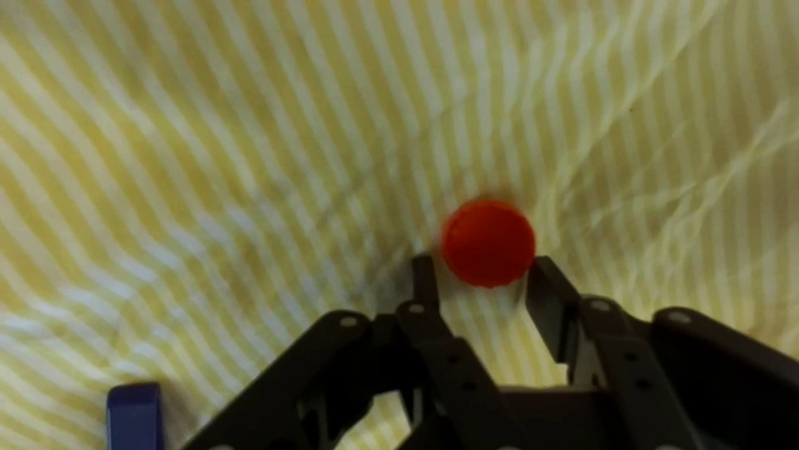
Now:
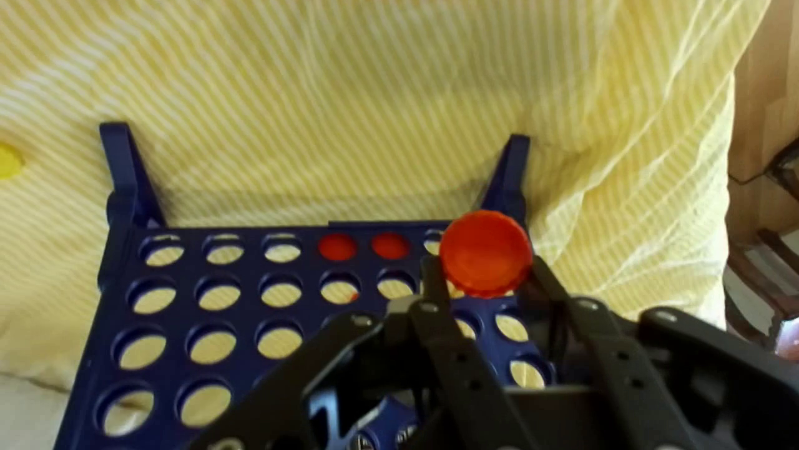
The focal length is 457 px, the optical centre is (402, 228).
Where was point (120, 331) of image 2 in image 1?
out of view
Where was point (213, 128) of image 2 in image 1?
hidden
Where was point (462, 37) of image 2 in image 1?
[695, 233]
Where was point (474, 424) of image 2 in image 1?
on the gripper
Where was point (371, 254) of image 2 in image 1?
out of view
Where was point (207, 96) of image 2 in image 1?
hidden
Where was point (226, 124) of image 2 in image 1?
hidden
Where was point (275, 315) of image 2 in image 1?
moved
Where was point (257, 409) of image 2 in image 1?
on the gripper
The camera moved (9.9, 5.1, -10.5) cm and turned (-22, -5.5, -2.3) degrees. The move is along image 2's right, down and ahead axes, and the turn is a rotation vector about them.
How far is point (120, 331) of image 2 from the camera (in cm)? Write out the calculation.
Same point in image 1: out of view, so can't triangulate
Depth ≈ 23.9 cm
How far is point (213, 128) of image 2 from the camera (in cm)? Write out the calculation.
Same point in image 1: hidden, so can't triangulate
Depth ≈ 28.0 cm
